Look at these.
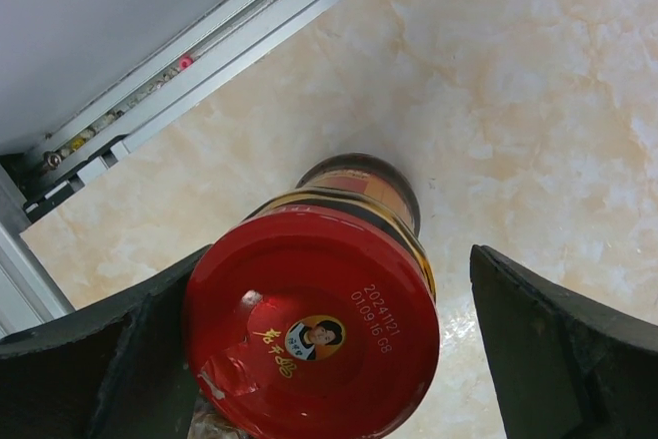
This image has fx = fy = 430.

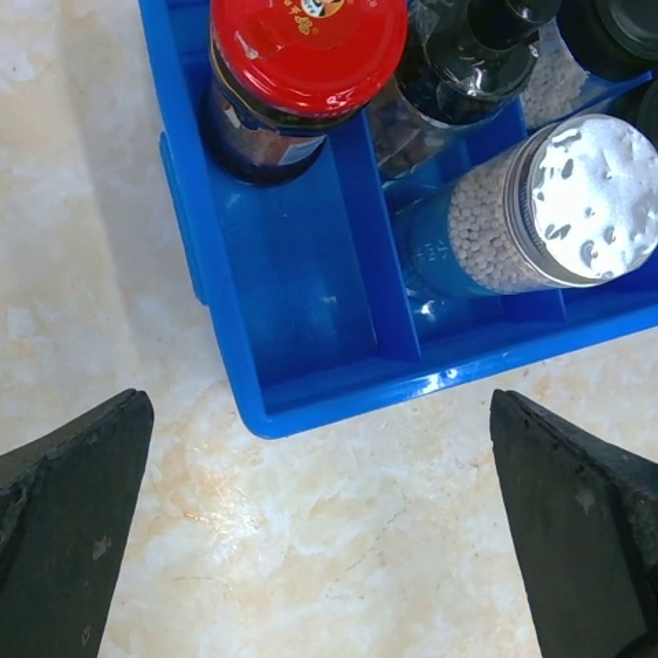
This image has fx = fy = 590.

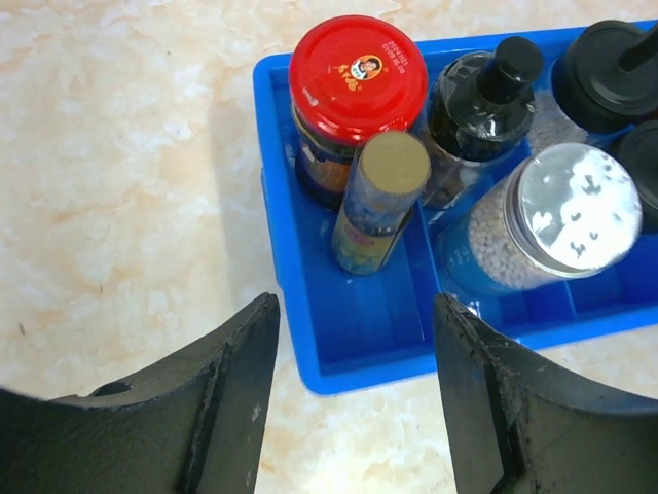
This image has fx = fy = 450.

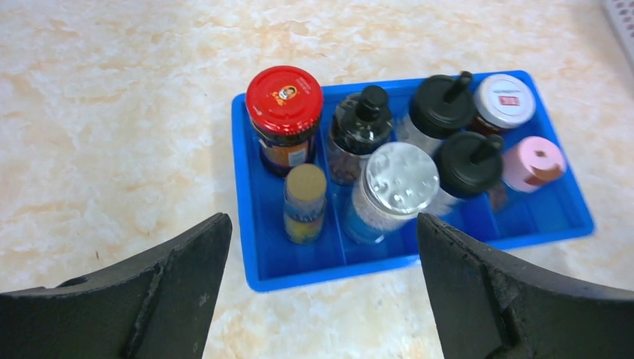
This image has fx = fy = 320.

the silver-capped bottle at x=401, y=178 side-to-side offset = 6.0 cm to the right.
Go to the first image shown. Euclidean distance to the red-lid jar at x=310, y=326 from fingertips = 4.8 cm.
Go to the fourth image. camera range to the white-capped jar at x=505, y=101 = 34.2 cm.
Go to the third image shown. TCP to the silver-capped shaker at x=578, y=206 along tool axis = 5.3 cm.
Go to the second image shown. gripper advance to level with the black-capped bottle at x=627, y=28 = 17.9 cm.
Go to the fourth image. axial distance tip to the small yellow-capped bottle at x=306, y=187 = 6.5 cm.
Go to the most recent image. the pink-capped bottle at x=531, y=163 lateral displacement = 20.0 cm to the right.
